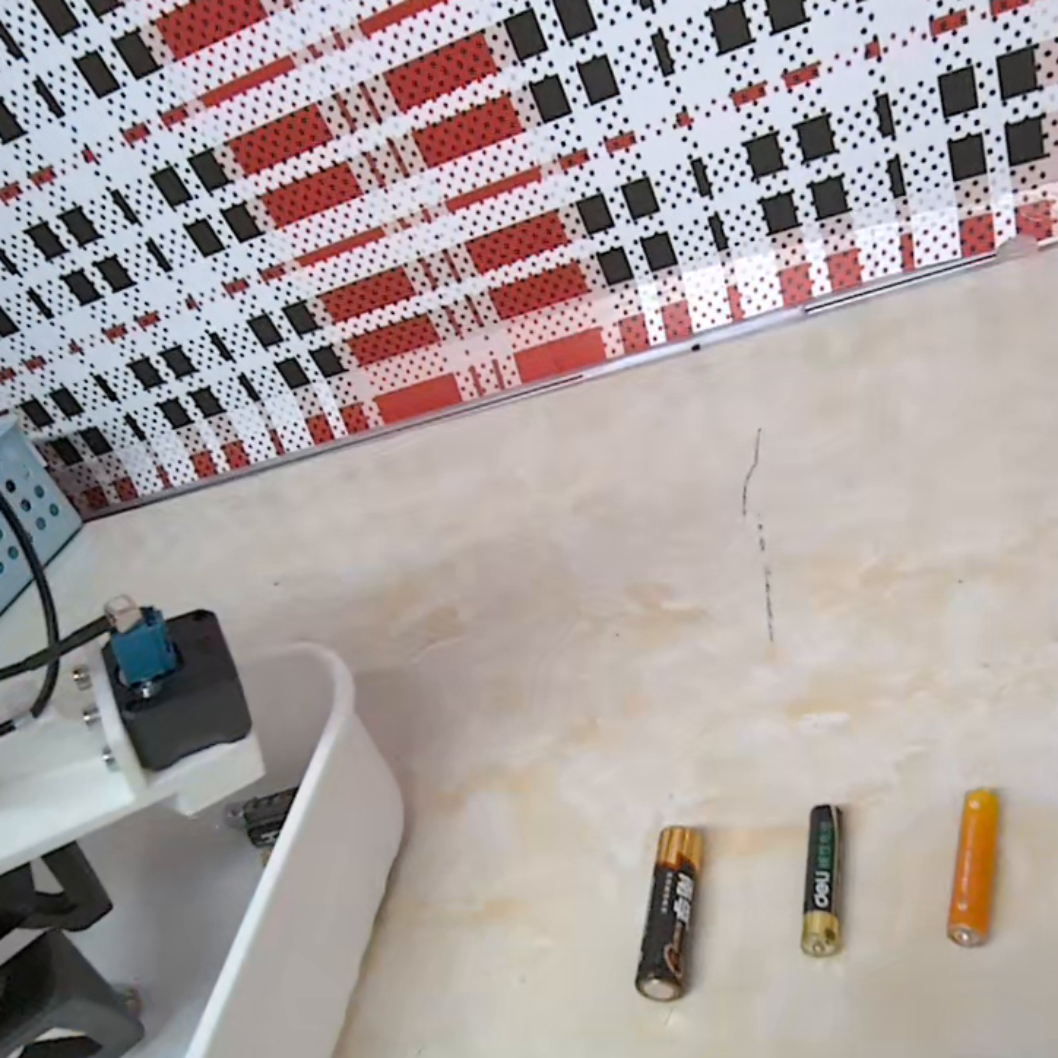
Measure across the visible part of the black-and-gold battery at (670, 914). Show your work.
Actual size: about 5.0 cm
Opposite edges: (657, 1000), (684, 826)
Size in the image = sqrt((684 - 657)^2 + (1000 - 826)^2) = 176 px
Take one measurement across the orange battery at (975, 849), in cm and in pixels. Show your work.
Actual size: about 4.3 cm
Opposite edges: (966, 946), (982, 789)
Size in the image = sqrt((982 - 966)^2 + (946 - 789)^2) = 158 px
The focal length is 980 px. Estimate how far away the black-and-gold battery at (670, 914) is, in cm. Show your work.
Distance from the camera = focal length * actual size / size in the image = 980 * 5.0 / 176 = 27.8 cm
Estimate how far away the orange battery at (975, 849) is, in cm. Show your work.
Distance from the camera = focal length * actual size / size in the image = 980 * 4.3 / 158 = 26.7 cm
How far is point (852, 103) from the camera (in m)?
0.55
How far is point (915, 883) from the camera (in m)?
0.28
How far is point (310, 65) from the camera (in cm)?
57.7
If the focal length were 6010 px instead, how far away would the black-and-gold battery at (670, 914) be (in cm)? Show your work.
Distance from the camera = focal length * actual size / size in the image = 6010 * 5.0 / 176 = 170.7 cm
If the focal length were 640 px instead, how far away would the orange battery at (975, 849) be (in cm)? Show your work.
Distance from the camera = focal length * actual size / size in the image = 640 * 4.3 / 158 = 17.4 cm
